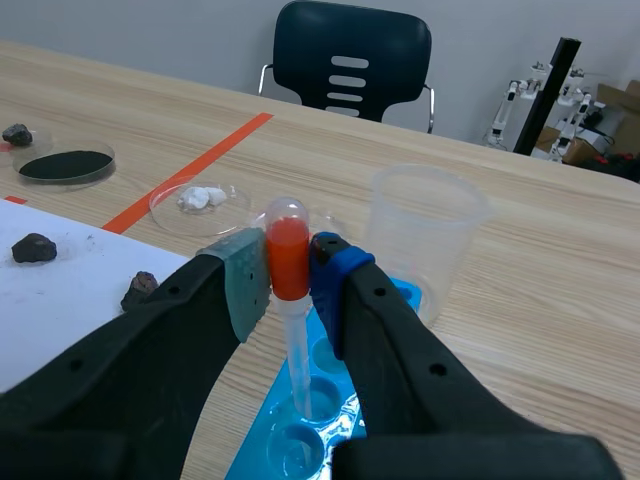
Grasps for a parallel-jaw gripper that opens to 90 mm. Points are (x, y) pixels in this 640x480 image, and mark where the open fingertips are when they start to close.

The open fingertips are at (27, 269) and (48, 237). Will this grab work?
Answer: Yes

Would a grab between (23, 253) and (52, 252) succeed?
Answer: No

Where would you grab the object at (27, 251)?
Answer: [[9, 252], [66, 253]]

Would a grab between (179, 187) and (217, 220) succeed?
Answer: Yes

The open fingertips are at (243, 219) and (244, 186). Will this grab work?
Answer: No

